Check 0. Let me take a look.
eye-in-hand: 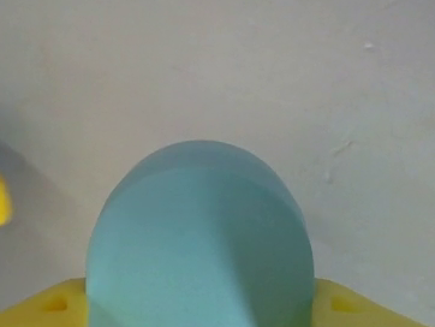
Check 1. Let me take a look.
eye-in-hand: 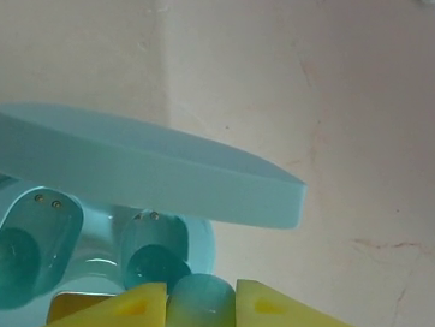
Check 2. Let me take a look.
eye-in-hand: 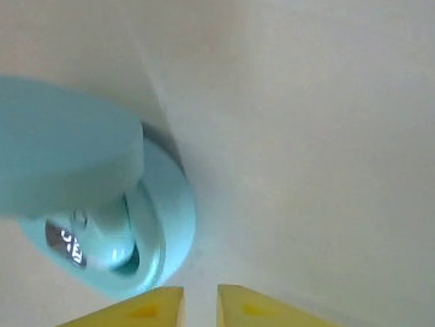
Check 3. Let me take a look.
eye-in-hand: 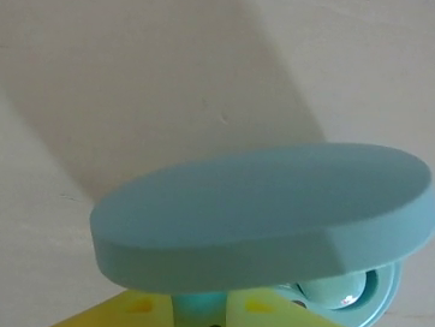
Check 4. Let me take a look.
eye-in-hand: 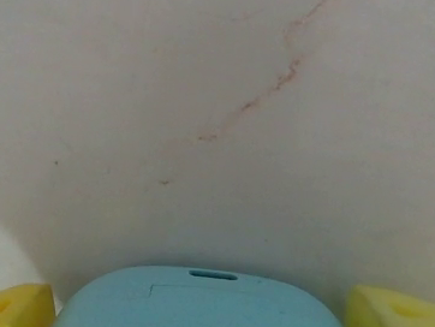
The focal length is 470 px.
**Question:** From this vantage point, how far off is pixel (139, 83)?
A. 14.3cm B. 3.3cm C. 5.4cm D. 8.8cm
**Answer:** D.

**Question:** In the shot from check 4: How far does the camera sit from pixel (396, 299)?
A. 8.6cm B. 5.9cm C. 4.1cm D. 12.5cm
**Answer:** A.

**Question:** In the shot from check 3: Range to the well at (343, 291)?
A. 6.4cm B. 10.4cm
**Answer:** B.

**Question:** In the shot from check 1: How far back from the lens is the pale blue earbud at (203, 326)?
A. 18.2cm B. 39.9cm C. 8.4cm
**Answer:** C.

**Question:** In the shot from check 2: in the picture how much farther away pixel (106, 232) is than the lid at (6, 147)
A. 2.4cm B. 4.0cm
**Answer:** A.

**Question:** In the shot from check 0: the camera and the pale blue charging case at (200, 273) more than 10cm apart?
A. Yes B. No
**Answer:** B.

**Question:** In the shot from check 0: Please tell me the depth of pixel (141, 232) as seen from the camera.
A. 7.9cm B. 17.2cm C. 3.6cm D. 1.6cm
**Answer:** A.

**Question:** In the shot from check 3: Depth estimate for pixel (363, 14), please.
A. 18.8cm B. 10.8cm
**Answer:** B.

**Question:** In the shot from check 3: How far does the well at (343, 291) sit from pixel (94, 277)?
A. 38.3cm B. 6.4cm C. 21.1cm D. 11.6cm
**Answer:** B.

